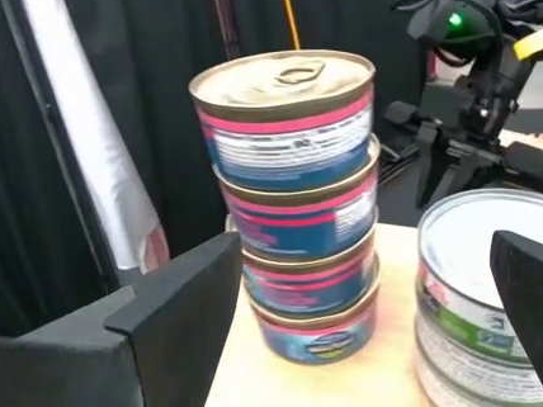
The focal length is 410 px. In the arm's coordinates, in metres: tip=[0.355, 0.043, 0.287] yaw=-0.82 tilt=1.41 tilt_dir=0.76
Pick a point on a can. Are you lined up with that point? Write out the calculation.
Can: pixel (283, 102)
Where the gripper would land if it went straight down: below the image
Gap right in the image: about -0.026 m
Gap up in the image: about 0.073 m
Image right, in the arm's axes = (cos(yaw), sin(yaw)) = (cos(-0.82), sin(-0.82)) = (0.682, -0.731)
Image up, in the arm's axes = (-sin(yaw), cos(yaw)) = (0.731, 0.682)
Move = gap right * image right + gap up * image up = -0.026 * (0.682, -0.731) + 0.073 * (0.731, 0.682) = (0.036, 0.069) m
New position = tip + move = (0.355, 0.043) + (0.036, 0.069) = (0.391, 0.112) m
Length of the move = sqrt(0.036^2 + 0.069^2) = 0.078 m
Lined up (within 0.02 m)? 0.078 >= 0.02, so no
